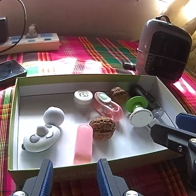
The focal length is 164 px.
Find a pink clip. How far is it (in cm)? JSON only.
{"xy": [107, 106], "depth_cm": 21.5}
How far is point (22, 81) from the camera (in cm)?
22.6
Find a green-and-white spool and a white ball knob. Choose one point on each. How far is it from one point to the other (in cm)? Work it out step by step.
Green-and-white spool: pixel (139, 111), depth ≈ 20.4 cm
White ball knob: pixel (53, 114), depth ≈ 19.5 cm
Gap in the image plane ≈ 11.2 cm
Depth gap = 20.4 − 19.5 = 0.9 cm
Straight-line distance = √(gap in the image plane² + depth gap²) = √(11.2² + 0.9²) = 11.2 cm
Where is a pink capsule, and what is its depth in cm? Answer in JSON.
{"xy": [82, 144], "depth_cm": 16.7}
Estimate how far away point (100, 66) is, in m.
0.342
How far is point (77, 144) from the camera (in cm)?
16.7
